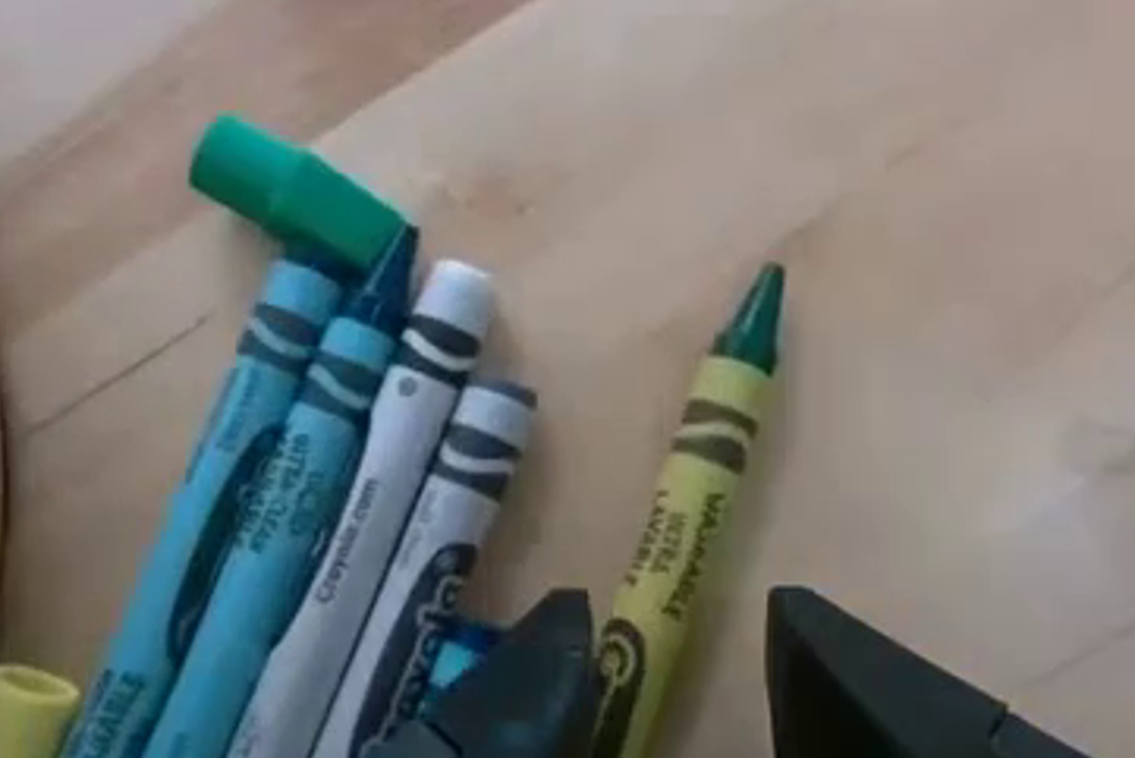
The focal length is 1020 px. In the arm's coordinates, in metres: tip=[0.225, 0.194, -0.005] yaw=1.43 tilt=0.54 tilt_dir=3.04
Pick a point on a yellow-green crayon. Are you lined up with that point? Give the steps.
Yellow-green crayon: at (639, 646)
Spot straight below the gripper: (688, 641)
Error right in the image ≈ -0.005 m
Error up in the image ≈ -0.001 m
Image right, in the arm's axes = (cos(yaw), sin(yaw)) = (cos(1.43), sin(1.43)) = (0.140, 0.990)
Image up, in the arm's axes = (-sin(yaw), cos(yaw)) = (-0.990, 0.140)
Move = error right * image right + error up * image up = -0.005 * (0.140, 0.990) + (-0.001) * (-0.990, 0.140) = (0.000, -0.005) m
New position = tip + move = (0.225, 0.194) + (0.000, -0.005) = (0.225, 0.189) m
Length of the move = sqrt(0.000^2 + (-0.005)^2) = 0.005 m
Lined up (within 0.02 m)? 0.005 < 0.02, so yes
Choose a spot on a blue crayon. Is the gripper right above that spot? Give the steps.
Blue crayon: at (306, 473)
Spot straight below the gripper: (688, 641)
Error right in the image ≈ -0.042 m
Error up in the image ≈ 0.018 m
Image right, in the arm's axes = (cos(yaw), sin(yaw)) = (cos(1.43), sin(1.43)) = (0.140, 0.990)
Image up, in the arm's axes = (-sin(yaw), cos(yaw)) = (-0.990, 0.140)
Move = error right * image right + error up * image up = -0.042 * (0.140, 0.990) + 0.018 * (-0.990, 0.140) = (-0.024, -0.039) m
New position = tip + move = (0.225, 0.194) + (-0.024, -0.039) = (0.201, 0.155) m
Length of the move = sqrt((-0.024)^2 + (-0.039)^2) = 0.046 m
Lined up (within 0.02 m)? 0.046 >= 0.02, so no
